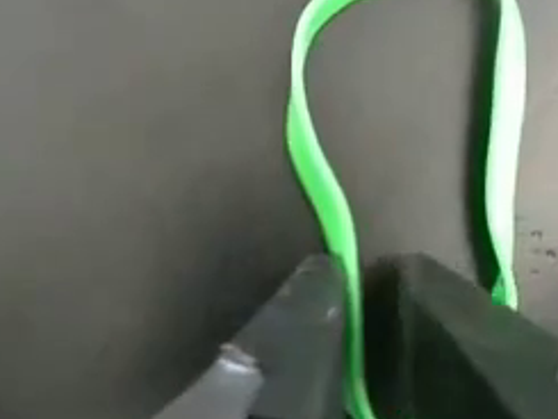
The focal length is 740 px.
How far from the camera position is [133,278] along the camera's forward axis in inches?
4.35

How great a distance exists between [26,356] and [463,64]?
78 millimetres

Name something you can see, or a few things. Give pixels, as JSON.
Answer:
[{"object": "green rubber band", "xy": [404, 158]}]

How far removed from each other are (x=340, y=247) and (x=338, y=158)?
1.4 cm

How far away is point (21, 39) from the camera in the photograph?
111 mm

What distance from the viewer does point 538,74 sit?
0.369 feet

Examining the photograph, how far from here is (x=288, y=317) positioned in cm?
8.3

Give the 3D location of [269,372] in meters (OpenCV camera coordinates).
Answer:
(-0.001, 0.015, 0.071)

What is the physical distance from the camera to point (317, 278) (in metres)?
0.095

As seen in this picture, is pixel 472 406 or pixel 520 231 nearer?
pixel 472 406

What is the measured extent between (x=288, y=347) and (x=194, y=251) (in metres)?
0.038

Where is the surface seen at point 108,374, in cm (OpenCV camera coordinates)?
(-2.5, 2.4, 11.0)

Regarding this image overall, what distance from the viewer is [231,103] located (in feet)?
0.366

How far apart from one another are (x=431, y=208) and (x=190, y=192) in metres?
0.036

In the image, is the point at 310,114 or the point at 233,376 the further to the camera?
the point at 310,114

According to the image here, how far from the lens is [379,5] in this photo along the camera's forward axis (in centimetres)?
11.3

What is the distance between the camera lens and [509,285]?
10.6 centimetres

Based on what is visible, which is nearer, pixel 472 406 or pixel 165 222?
pixel 472 406
